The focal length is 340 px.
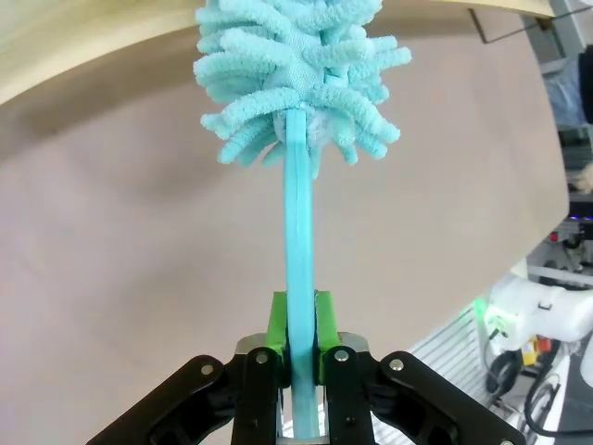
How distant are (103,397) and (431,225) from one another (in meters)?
0.506

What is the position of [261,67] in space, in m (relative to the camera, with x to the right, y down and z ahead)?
(-0.010, -0.061, 0.116)

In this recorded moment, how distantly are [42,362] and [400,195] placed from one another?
1.645ft

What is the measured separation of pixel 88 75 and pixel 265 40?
0.915ft

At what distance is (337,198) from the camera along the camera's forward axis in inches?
16.43

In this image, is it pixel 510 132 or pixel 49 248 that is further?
pixel 510 132

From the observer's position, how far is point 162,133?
32.2cm

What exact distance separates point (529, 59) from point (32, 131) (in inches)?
41.17

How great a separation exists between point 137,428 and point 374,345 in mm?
429

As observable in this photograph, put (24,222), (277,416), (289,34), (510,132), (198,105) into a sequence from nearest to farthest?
(277,416)
(289,34)
(24,222)
(198,105)
(510,132)

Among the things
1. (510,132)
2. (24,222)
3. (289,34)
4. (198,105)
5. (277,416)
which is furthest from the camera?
(510,132)

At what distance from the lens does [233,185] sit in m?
0.358

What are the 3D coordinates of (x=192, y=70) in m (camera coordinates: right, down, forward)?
(-0.106, -0.174, 0.332)

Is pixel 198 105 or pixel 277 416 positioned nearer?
pixel 277 416

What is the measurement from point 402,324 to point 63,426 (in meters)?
0.477

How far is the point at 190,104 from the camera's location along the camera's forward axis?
0.334 metres

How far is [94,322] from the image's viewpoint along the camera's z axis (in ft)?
0.960

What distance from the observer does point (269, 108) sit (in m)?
0.118

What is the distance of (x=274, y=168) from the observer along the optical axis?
37.8 cm

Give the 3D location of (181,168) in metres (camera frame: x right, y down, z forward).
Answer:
(-0.112, -0.064, 0.332)

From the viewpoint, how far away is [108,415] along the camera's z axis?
294 millimetres

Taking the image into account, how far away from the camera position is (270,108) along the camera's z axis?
0.386ft

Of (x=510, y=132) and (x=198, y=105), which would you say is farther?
(x=510, y=132)
